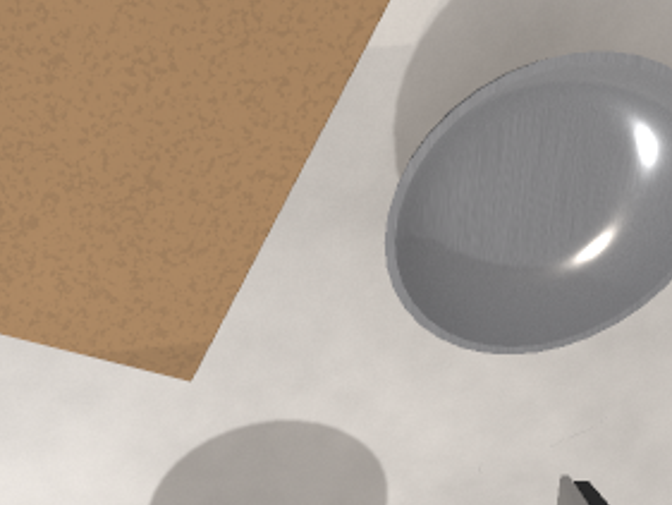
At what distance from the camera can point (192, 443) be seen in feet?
1.131

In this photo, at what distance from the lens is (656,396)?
0.385 metres

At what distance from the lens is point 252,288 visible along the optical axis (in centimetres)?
31.6

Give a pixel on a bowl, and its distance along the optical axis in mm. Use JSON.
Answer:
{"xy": [553, 202], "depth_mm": 322}

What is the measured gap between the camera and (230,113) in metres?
0.237

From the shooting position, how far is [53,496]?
34.2 cm

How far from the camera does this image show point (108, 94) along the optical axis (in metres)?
0.226

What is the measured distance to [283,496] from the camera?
1.209 ft

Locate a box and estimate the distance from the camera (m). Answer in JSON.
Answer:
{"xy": [147, 84], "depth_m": 0.227}
